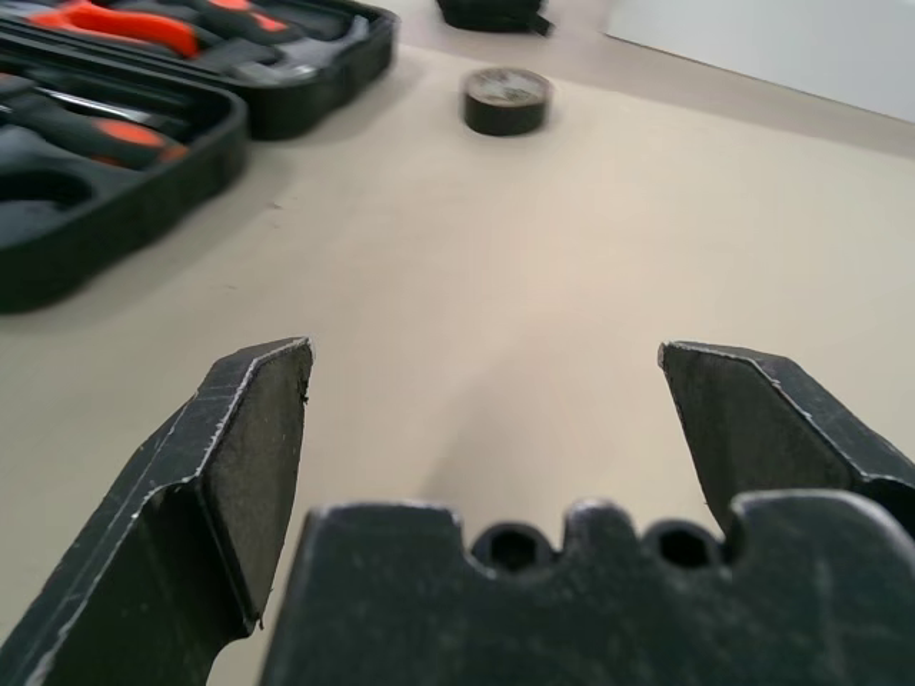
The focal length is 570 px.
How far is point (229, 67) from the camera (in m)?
0.281
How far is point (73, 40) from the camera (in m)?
0.282
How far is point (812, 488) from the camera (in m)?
0.064
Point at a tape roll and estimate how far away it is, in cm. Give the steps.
Position in the image: (509, 99)
Edge pixels: (462, 102), (551, 102)
Apparent size = 551 - 462 = 89 px
Physical size: about 4.8 cm
Distance from the camera = focal length * physical size / apparent size = 570 * 4.8 / 89 = 30.7 cm
